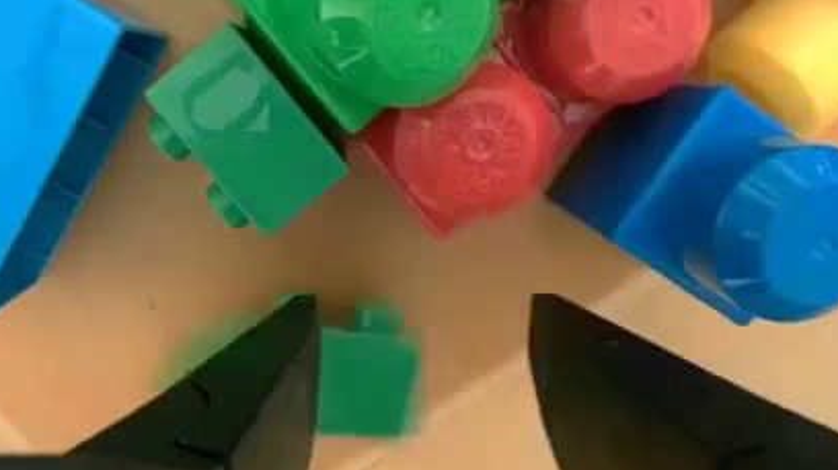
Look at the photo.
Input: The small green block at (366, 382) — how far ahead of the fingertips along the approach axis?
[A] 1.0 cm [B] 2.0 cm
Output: [B] 2.0 cm
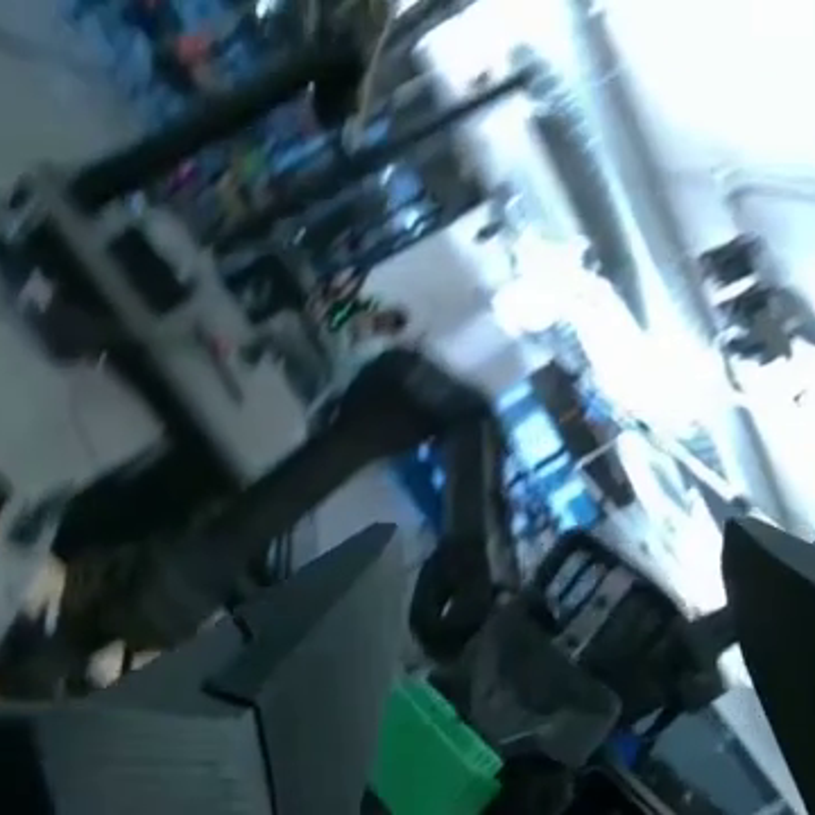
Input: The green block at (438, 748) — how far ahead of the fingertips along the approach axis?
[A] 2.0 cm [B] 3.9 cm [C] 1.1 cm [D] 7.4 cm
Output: [D] 7.4 cm
